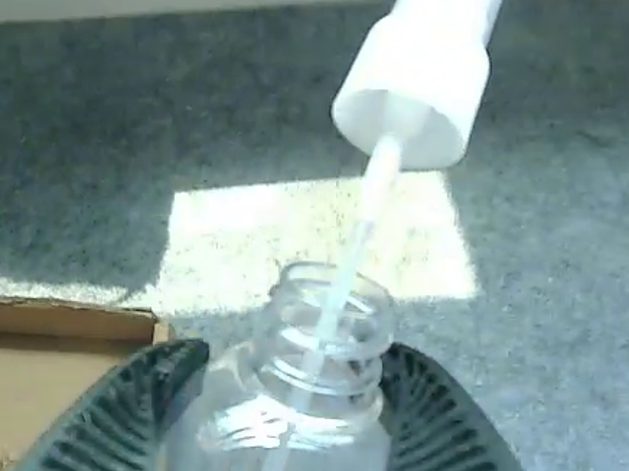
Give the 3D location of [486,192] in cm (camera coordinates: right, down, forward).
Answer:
(8.9, -2.2, 33.6)

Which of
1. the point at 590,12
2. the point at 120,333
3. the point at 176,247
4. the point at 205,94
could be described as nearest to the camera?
the point at 120,333

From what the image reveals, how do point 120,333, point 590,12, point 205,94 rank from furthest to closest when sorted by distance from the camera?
point 590,12
point 205,94
point 120,333

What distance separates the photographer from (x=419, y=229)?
0.327 metres

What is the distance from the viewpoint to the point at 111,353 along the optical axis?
29.8 cm

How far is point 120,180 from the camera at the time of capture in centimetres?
33.0

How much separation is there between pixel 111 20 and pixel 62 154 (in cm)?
8.5

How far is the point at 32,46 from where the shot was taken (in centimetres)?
35.5

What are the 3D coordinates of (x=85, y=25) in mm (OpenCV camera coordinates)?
(-128, -118, 361)

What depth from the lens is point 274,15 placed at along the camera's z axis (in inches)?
14.51

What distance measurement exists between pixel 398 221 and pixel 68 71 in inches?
7.69

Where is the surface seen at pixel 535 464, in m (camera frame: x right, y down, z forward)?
(0.098, 0.101, 0.291)

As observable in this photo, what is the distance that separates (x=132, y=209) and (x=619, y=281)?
24.3 cm

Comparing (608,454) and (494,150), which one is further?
(494,150)

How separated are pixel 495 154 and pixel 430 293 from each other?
3.35 inches

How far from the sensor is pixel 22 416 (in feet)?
0.944

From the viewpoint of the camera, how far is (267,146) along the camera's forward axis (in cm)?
34.0

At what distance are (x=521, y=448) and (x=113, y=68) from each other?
28.1 centimetres

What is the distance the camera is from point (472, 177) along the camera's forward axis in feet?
1.109

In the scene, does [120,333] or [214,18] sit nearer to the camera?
[120,333]

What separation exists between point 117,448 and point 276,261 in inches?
8.95

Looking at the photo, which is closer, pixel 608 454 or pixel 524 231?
pixel 608 454

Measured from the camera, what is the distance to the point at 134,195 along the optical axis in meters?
0.328
